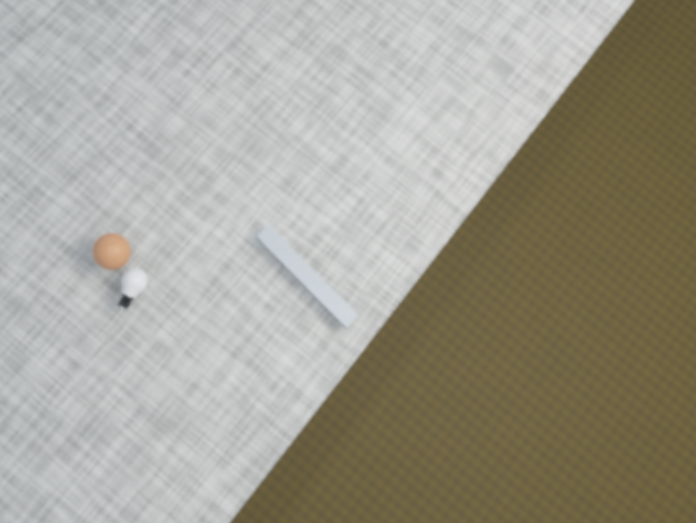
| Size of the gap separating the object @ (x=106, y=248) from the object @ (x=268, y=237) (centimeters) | 13 |
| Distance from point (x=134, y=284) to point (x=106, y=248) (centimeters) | 5 |
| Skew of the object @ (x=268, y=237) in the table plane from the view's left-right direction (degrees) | 45 |
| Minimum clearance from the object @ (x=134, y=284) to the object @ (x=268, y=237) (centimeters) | 12 |
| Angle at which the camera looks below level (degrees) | 78 |
